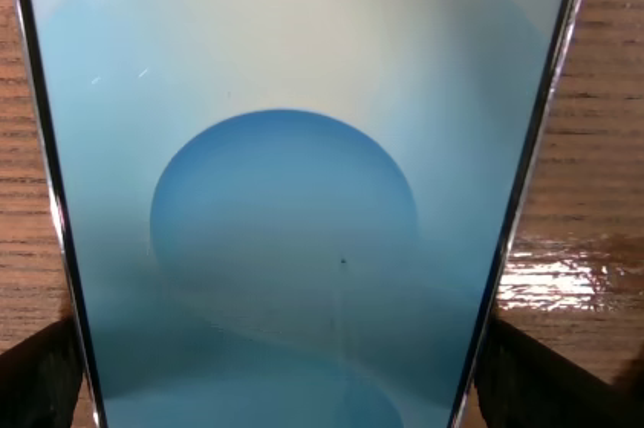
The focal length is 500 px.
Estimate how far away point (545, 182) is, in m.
0.084
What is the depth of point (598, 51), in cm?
7.4
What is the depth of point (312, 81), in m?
0.067
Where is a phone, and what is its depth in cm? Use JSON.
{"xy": [297, 54], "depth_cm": 6.6}
